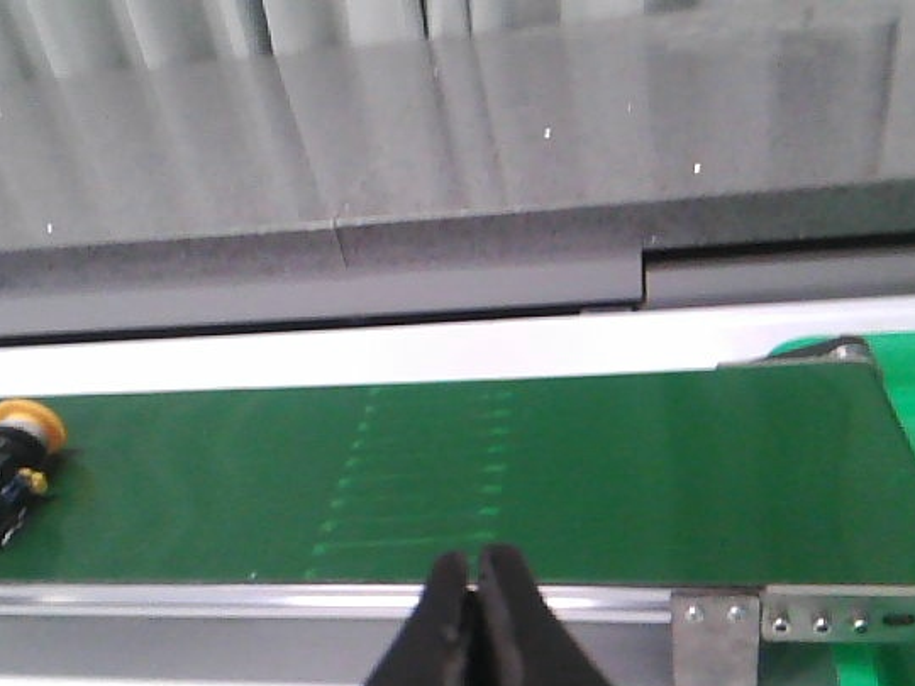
Were the round yellow-orange cap at pixel (9, 410) and the metal bracket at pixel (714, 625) swapped, would the camera then see the round yellow-orange cap at pixel (9, 410) to the left or right of the metal bracket?
=> Right
For someone facing the lens head-on, which arm, right or left, would have to reach across their body to touch the metal bracket?
=> Right
